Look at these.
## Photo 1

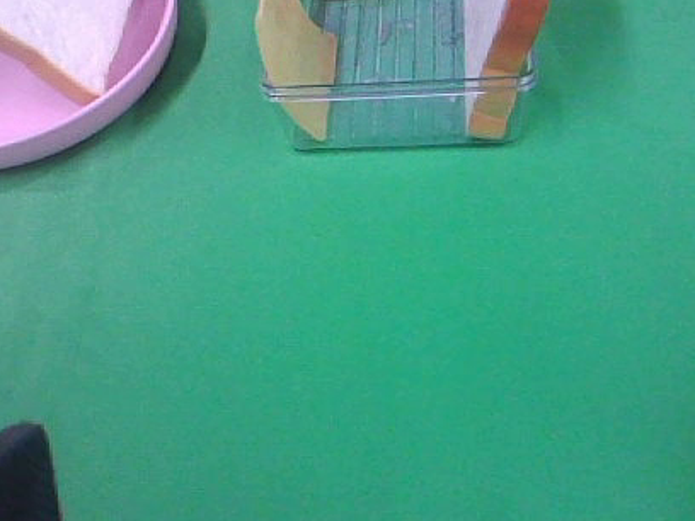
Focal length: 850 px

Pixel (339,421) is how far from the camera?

Seen from the camera, pixel (339,421) lies at a depth of 0.357 metres.

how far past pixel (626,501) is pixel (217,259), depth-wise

Relative to pixel (626,501), pixel (217,259) is further back by 0.083 metres.

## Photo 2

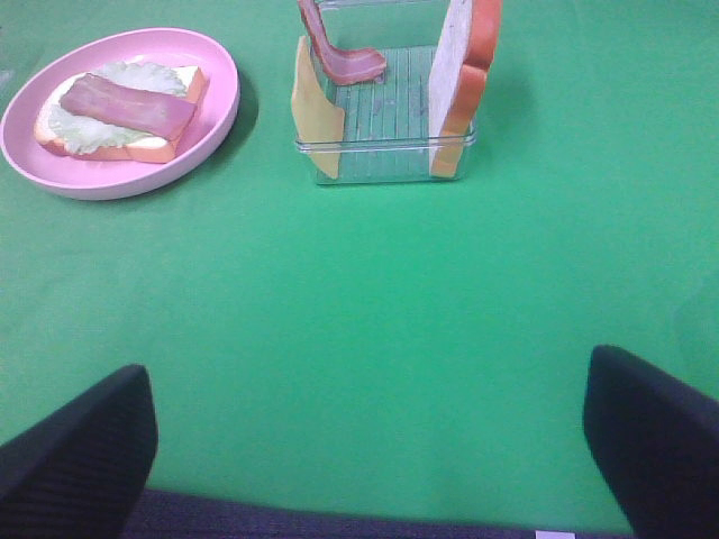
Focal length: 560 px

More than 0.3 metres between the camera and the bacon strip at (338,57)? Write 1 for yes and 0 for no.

1

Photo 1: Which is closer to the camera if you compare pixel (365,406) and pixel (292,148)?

Of the two, pixel (365,406) and pixel (292,148), the one nearest the camera is pixel (365,406).

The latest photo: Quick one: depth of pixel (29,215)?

Relative to the camera, pixel (29,215) sits at a depth of 0.455 metres.

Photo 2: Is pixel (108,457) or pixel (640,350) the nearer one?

Comparing how far pixel (108,457) and pixel (640,350) are from the camera, the nearer is pixel (108,457).

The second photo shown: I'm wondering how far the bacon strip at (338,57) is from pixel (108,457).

Measured in 3D, the distance from pixel (108,457) to the bacon strip at (338,57) is 0.461 metres.

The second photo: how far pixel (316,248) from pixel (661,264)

The distance of pixel (316,248) from pixel (661,264) is about 0.233 metres.

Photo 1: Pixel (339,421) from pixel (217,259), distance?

The segment joining pixel (339,421) and pixel (217,259) has a length of 0.104 metres.

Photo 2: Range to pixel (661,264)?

Looking through the camera, pixel (661,264) is about 0.373 metres away.

